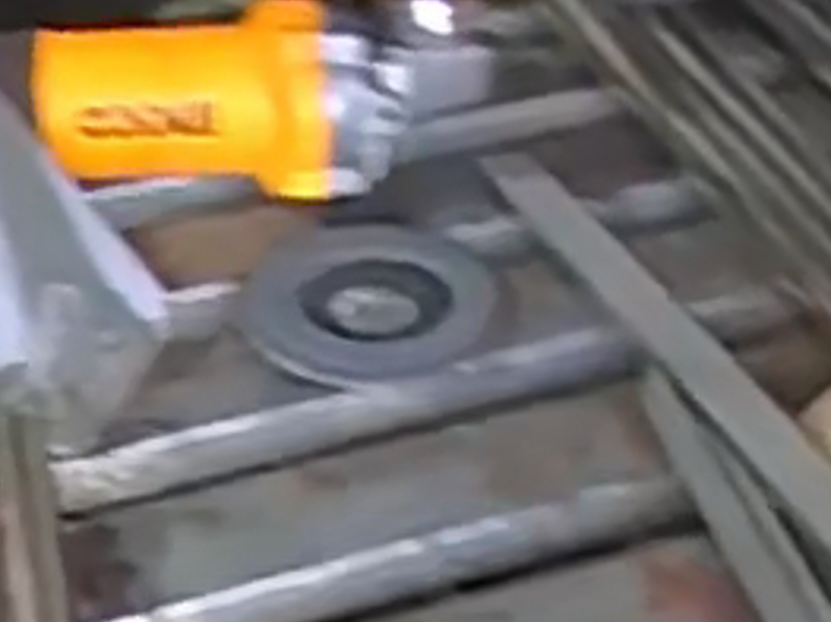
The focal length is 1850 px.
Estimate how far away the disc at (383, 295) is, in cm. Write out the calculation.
Endpoints: (235, 305), (498, 305)
True size: about 9.6 cm
Size in pixels = 498 - 235 = 263 px
Distance = focal length * true size / size in pixels = 1850 * 9.6 / 263 = 67.5 cm
